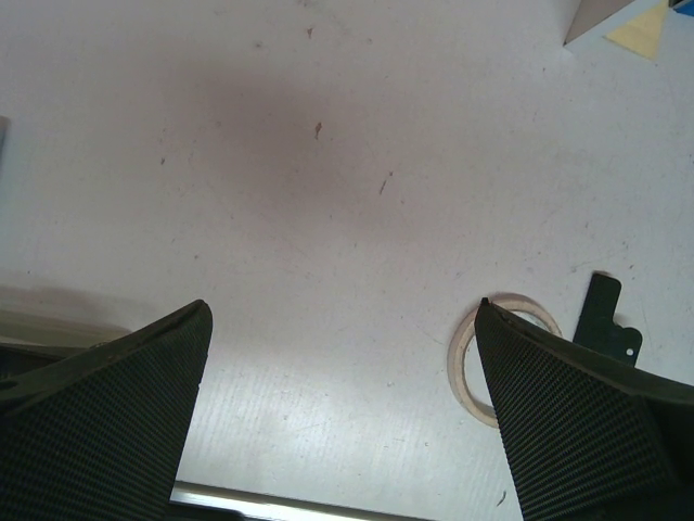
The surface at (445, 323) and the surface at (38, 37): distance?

About 30.2 cm

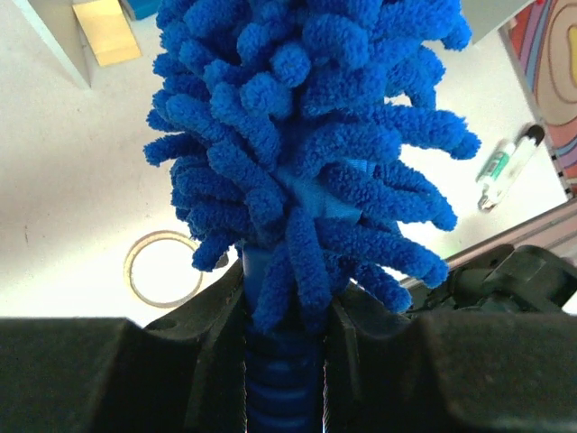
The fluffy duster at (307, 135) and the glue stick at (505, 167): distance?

About 54.0 cm

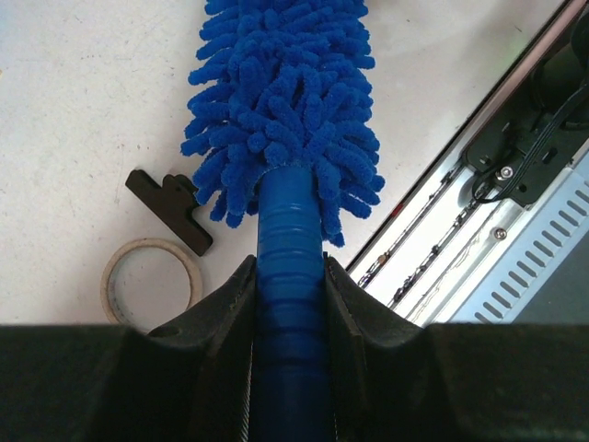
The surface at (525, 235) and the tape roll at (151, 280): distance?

About 32.9 cm

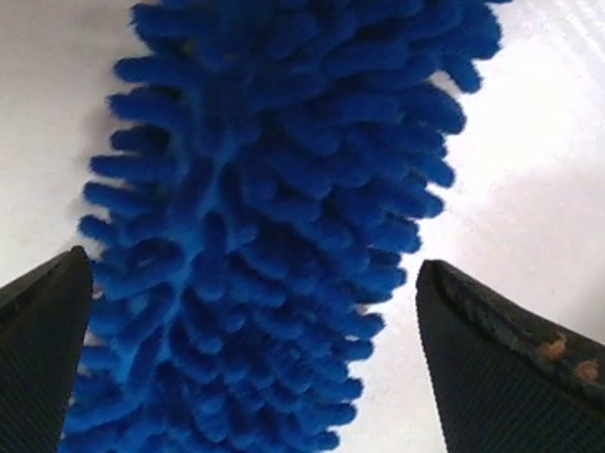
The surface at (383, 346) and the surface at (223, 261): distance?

About 8.3 cm

